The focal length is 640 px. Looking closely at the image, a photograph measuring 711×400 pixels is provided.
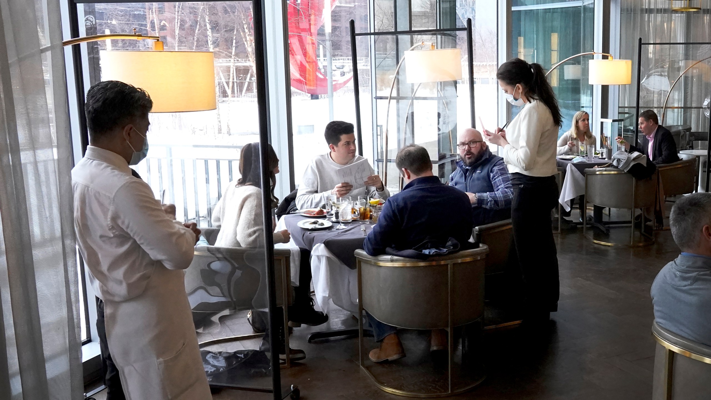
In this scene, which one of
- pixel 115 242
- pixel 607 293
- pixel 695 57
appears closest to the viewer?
pixel 115 242

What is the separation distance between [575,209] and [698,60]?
277cm

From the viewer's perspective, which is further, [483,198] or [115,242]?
[483,198]

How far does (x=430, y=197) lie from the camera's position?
316cm

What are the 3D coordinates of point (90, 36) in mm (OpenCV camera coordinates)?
(-964, -594, 2311)

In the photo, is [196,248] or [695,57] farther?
[695,57]

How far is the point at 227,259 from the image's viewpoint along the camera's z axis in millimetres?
2746

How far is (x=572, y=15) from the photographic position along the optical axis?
865 centimetres

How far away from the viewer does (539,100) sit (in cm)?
373

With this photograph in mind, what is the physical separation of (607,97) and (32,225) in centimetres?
854

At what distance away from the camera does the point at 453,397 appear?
3057mm

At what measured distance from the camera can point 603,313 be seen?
4.12 m

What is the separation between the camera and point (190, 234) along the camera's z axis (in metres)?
1.95

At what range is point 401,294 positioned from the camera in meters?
3.05

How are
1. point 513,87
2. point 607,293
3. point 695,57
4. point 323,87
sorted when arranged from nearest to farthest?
point 513,87 → point 607,293 → point 323,87 → point 695,57

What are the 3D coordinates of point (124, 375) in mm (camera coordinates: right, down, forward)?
(-721, 549, 1983)

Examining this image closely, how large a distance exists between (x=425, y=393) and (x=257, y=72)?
174 centimetres

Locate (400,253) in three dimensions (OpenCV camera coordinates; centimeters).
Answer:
(22, 26, 305)

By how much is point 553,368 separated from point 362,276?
1.12 meters

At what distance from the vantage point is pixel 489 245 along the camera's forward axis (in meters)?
3.64

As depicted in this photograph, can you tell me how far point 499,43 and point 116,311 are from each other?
681 centimetres

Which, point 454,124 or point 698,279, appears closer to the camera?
point 698,279

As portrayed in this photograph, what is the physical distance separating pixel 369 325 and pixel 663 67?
6.70 m
